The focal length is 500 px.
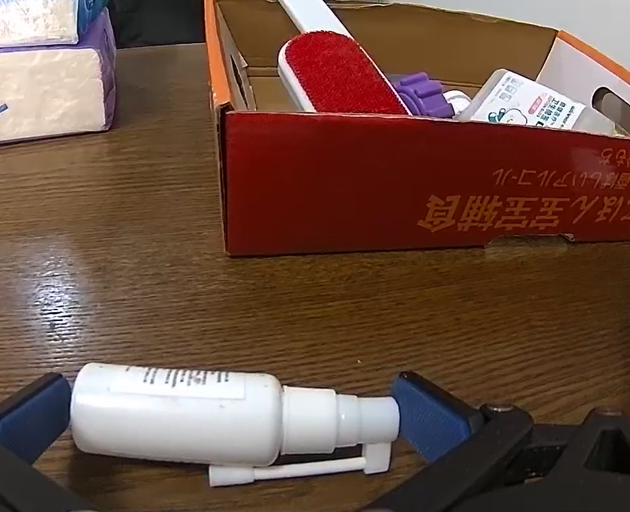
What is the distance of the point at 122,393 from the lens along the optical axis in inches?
4.92

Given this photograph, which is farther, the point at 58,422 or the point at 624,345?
the point at 624,345

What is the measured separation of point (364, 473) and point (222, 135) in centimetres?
12.8

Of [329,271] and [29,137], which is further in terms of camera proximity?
[29,137]

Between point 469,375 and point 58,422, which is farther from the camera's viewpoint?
point 469,375

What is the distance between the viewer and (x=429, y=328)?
20.2 cm

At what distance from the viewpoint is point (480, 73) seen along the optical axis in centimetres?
42.4

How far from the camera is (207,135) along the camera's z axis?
0.30 metres

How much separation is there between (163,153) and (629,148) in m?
0.26

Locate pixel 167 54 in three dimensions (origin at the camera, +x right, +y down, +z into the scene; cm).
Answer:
(-13.1, -18.6, 42.1)

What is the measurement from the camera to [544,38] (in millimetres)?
408

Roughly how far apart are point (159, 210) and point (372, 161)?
111 millimetres

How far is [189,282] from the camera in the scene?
0.20m

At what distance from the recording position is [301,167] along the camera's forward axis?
0.19 m

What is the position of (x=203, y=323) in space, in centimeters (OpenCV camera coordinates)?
(-4.3, 2.6, 19.0)

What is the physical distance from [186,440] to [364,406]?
50 millimetres

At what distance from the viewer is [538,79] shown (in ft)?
1.42

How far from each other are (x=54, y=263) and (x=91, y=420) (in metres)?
0.11

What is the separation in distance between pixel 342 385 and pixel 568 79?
37.6 cm

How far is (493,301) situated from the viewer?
0.716 ft

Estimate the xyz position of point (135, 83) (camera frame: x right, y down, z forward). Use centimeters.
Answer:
(-13.9, -13.9, 36.5)

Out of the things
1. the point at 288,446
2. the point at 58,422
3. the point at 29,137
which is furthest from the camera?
the point at 29,137

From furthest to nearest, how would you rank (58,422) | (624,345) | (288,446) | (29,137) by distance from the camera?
(29,137)
(624,345)
(288,446)
(58,422)
